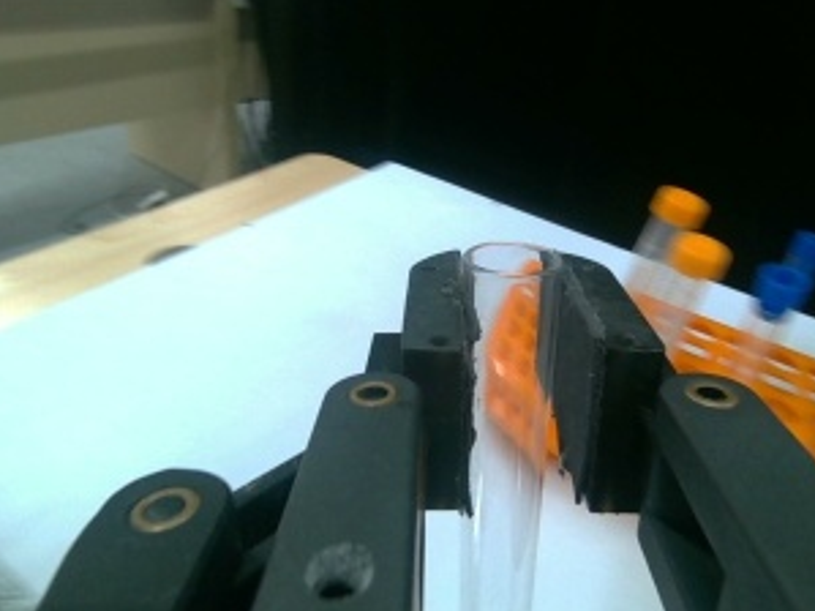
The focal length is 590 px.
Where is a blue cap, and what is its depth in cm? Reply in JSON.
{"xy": [783, 287], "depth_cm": 23.3}
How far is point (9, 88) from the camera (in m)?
1.321
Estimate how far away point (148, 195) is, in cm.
191.3
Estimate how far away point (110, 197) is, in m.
1.875
